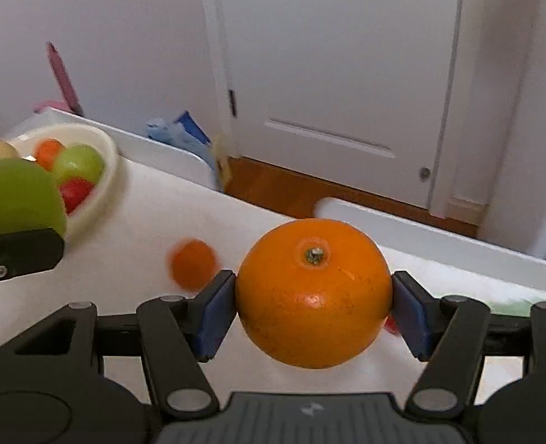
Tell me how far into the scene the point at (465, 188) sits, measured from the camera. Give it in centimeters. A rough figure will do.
approximately 124cm
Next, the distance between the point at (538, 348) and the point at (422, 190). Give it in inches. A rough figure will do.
approximately 53in
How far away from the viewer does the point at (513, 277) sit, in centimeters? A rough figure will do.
approximately 26cm
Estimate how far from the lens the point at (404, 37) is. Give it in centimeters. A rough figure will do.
approximately 101cm
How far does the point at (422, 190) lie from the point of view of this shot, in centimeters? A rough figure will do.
approximately 133cm
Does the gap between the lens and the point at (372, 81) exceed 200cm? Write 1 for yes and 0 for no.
0
